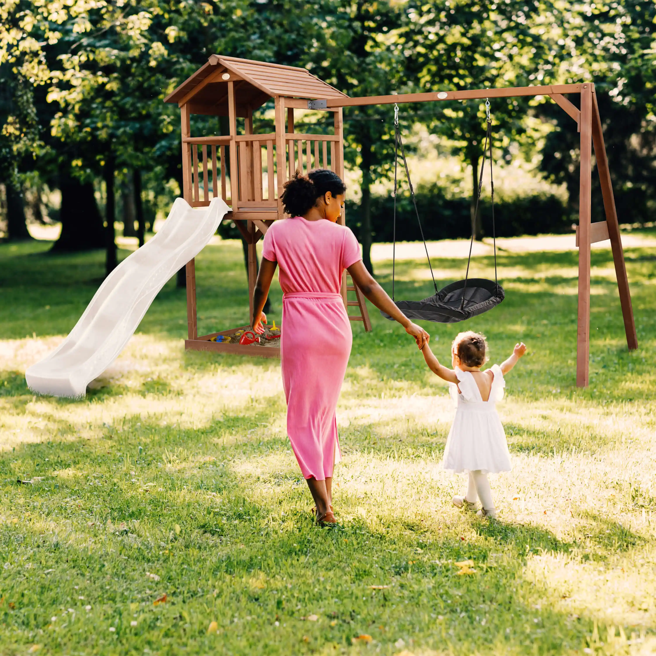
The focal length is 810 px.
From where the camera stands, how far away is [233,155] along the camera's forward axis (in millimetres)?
8703

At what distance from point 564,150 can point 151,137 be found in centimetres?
1606

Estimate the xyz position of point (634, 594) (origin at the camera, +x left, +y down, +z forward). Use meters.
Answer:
(-1.38, 1.20, 3.64)

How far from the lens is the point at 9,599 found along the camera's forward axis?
378 cm

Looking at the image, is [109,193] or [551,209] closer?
[109,193]

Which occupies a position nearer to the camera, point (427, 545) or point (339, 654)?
point (339, 654)

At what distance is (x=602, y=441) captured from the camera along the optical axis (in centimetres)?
602

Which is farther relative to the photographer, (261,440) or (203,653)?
(261,440)

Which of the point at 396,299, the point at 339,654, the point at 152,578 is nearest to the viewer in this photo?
the point at 339,654

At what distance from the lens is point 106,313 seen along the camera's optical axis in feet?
27.1

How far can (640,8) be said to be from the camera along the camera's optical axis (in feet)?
56.3

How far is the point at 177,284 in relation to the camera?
61.3 feet

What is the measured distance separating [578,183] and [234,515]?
87.7 feet

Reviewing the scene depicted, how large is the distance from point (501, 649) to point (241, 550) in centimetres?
157

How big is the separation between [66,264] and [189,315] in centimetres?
1592

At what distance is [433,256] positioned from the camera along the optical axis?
23.7 meters

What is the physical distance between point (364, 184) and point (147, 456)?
1021 centimetres

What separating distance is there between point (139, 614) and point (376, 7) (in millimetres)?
14519

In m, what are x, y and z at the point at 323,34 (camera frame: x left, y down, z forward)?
(0.08, -4.78, 13.15)

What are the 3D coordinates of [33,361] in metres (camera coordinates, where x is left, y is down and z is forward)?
(3.73, 0.42, 10.23)

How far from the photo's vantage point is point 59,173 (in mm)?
20547

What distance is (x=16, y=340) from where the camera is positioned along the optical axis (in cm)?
1189

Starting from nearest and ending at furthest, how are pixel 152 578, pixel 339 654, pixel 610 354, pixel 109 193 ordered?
pixel 339 654, pixel 152 578, pixel 610 354, pixel 109 193
